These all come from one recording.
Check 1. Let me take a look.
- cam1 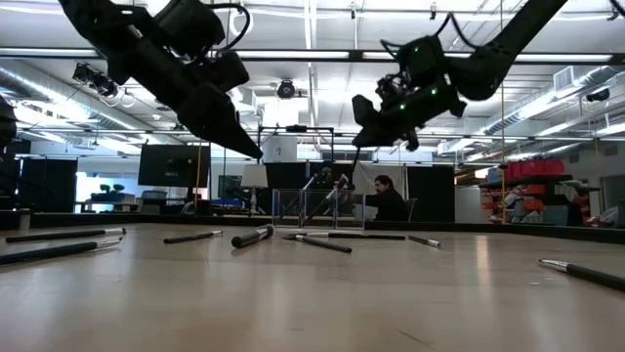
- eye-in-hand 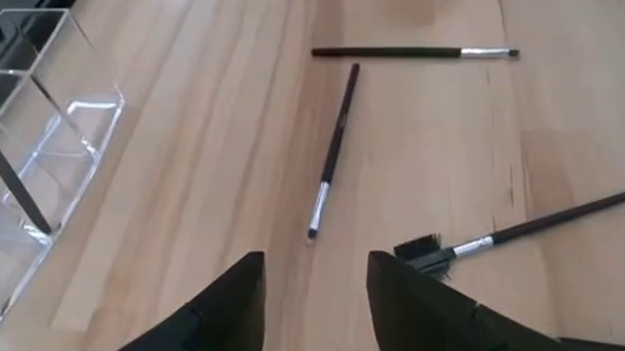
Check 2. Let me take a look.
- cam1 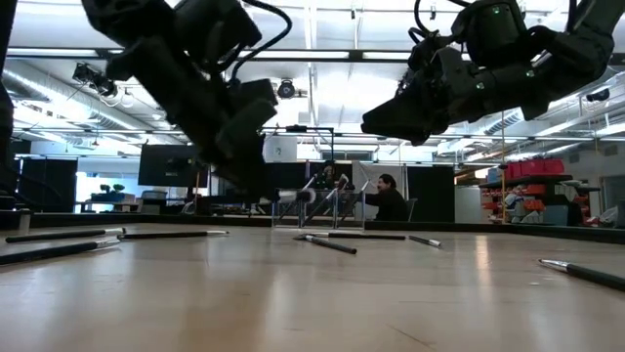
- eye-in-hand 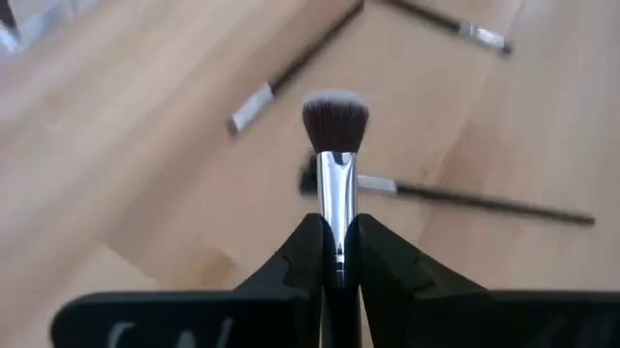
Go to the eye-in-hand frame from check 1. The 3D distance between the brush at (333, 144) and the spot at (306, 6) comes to 6.0 inches.
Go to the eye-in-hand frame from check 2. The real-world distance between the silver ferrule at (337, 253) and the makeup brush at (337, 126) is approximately 1.8 inches.
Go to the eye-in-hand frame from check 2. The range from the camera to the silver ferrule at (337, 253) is 3.8 inches.
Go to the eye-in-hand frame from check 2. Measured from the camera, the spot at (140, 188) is 6.5 inches away.
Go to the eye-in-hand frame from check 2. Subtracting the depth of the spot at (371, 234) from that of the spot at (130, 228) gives 2.7 inches.
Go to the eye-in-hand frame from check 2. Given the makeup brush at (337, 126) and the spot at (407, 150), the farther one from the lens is the spot at (407, 150).
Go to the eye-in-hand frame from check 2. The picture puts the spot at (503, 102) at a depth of 7.7 inches.
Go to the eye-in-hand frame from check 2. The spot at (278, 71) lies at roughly 7.9 inches from the camera.
